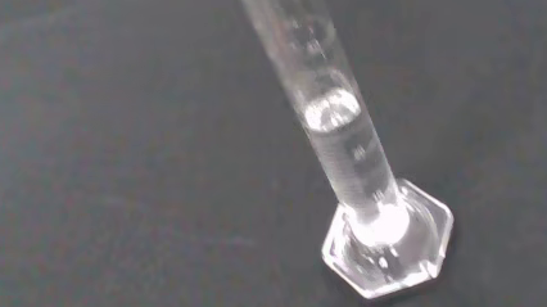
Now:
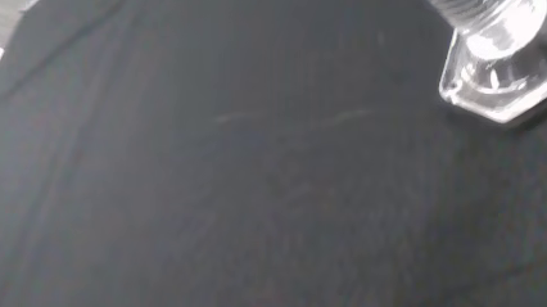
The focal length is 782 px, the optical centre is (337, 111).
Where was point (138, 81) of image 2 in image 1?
[9, 121]
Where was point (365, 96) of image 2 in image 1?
[253, 232]
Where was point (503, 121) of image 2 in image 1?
[367, 297]
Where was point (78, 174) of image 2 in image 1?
out of view
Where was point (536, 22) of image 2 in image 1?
[402, 235]
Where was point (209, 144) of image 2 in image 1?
[94, 220]
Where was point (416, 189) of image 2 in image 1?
out of view
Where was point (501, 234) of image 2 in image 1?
out of view
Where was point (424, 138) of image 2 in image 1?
[301, 287]
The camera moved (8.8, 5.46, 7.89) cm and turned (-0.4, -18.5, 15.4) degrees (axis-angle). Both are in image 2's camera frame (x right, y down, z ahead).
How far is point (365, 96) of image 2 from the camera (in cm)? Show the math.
Match in image 1: (253, 232)
Lens distortion: small
With the camera's turn undone = (253, 232) rotated by (0.4, 18.5, -15.4) degrees = (541, 213)
Shift in x = 541 - 365 = 176 px
Pixels from centre = 541 - 337 = 204 px
Depth = (focal length · move right - pixels from centre · move ahead) / shift = (782 · 8.8 - 204 · 7.89) / 176 = (6881.6 - 1609.56) / 176 = 5272.04 / 176 = 30.0 cm
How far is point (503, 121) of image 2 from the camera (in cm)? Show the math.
Match in image 1: (367, 297)
Lens distortion: small
With the camera's turn undone = (367, 297) rotated by (0.4, 18.5, -15.4) degrees = (682, 254)
Shift in x = 682 - 503 = 179 px
Pixels from centre = 682 - 337 = 345 px
Depth = (focal length · move right - pixels from centre · move ahead) / shift = (782 · 8.8 - 345 · 7.89) / 179 = (6881.6 - 2722.05) / 179 = 4159.55 / 179 = 23.2 cm
